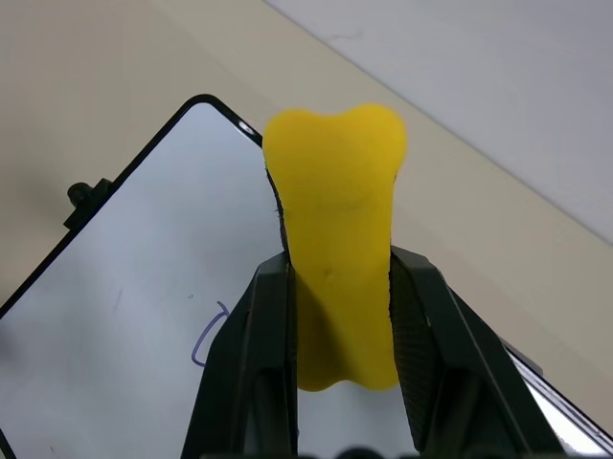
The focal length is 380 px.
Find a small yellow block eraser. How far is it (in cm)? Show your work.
Pixel: (334, 259)
Endpoints: (334, 114), (341, 379)
Apparent size = √((341 − 334)² + (379 − 114)²) = 265 px
Physical size ≈ 6.4 cm
Distance from the camera = focal length × physical size ÷ apparent size = 380 × 6.4 ÷ 265 = 9.2 cm
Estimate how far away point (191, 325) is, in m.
0.169
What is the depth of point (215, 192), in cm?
17.6
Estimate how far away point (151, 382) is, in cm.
16.9
